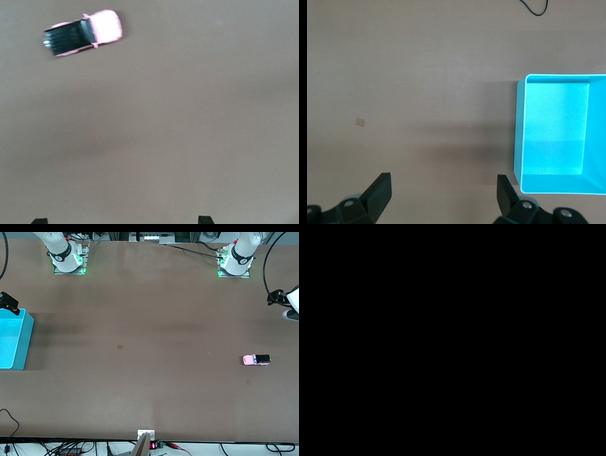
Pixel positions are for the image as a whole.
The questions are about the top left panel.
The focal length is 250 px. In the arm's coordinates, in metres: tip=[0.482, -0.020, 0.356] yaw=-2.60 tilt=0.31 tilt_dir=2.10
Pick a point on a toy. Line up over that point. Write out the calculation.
Toy: pixel (83, 33)
Spot straight below the gripper: (134, 86)
Error right in the image ≈ -0.084 m
Error up in the image ≈ 0.103 m
Image right, in the arm's axes = (cos(yaw), sin(yaw)) = (cos(-2.60), sin(-2.60)) = (-0.857, -0.516)
Image up, in the arm's axes = (-sin(yaw), cos(yaw)) = (0.516, -0.857)
Move = error right * image right + error up * image up = -0.084 * (-0.857, -0.516) + 0.103 * (0.516, -0.857) = (0.125, -0.045) m
Goal = tip + move = (0.482, -0.020) + (0.125, -0.045) = (0.607, -0.065) m
Length of the move = sqrt(0.125^2 + (-0.045)^2) = 0.133 m
Lined up to begin with (within 0.02 m)? 0.133 >= 0.02, so no
